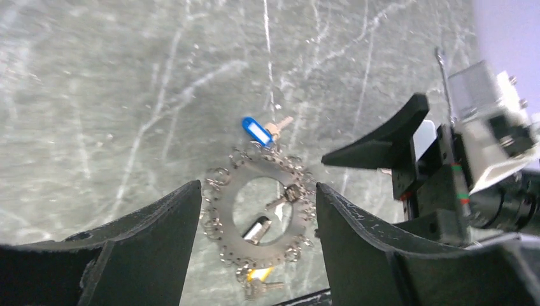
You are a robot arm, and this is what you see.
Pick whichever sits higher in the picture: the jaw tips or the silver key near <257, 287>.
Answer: the jaw tips
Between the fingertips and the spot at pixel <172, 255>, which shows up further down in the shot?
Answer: the spot at pixel <172, 255>
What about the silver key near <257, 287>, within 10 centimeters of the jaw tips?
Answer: nope
